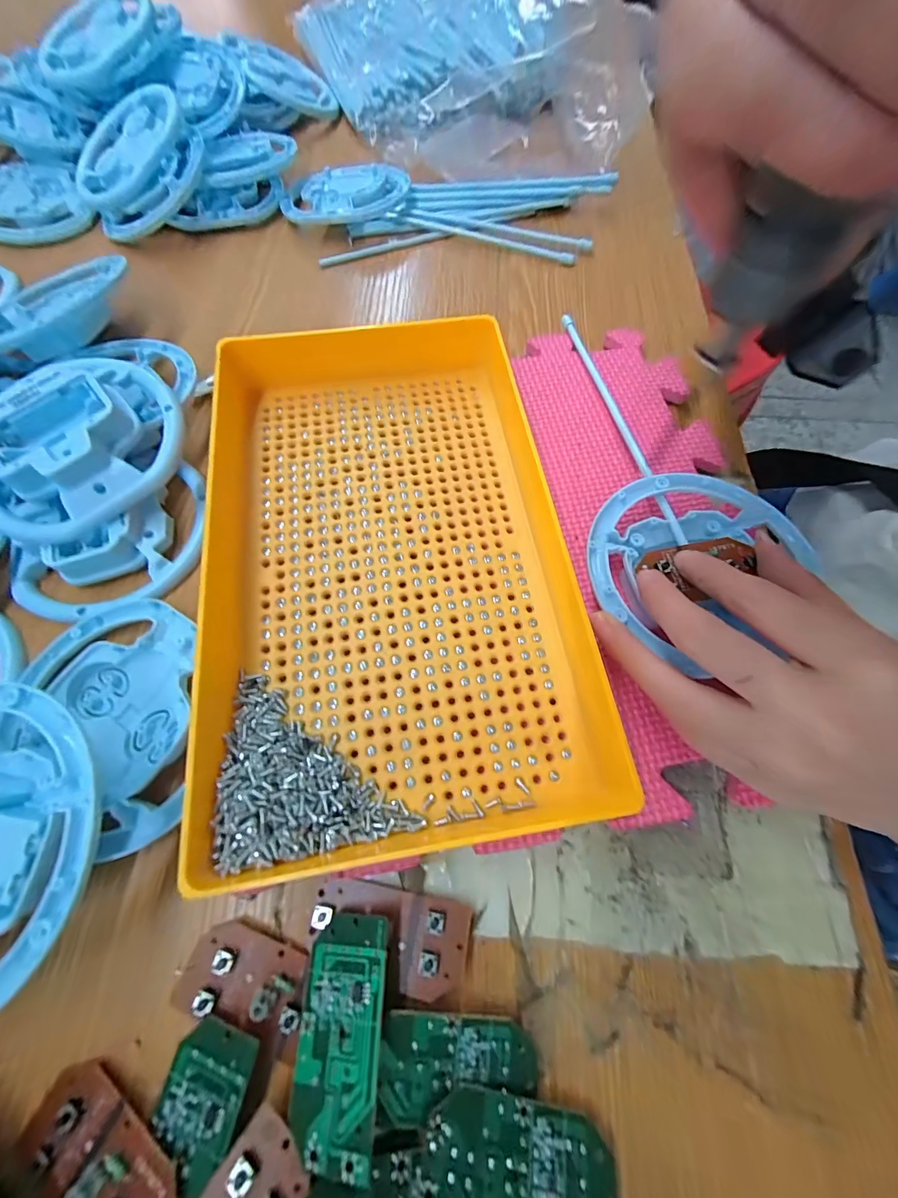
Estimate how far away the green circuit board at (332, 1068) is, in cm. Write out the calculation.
Endpoints: (348, 912), (329, 1182)
Physical size ≈ 8.9 cm
Size in pixels = sqrt((348 - 329)^2 + (1182 - 912)^2) = 271 px
Focal length ≈ 400 px
Distance = focal length * physical size / size in pixels = 400 * 8.9 / 271 = 13.1 cm
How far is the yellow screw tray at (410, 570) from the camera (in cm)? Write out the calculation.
Endpoints: (399, 323), (399, 861)
Physical size ≈ 25.5 cm
Size in pixels = 861 - 323 = 538 px
Distance = focal length * physical size / size in pixels = 400 * 25.5 / 538 = 19.0 cm
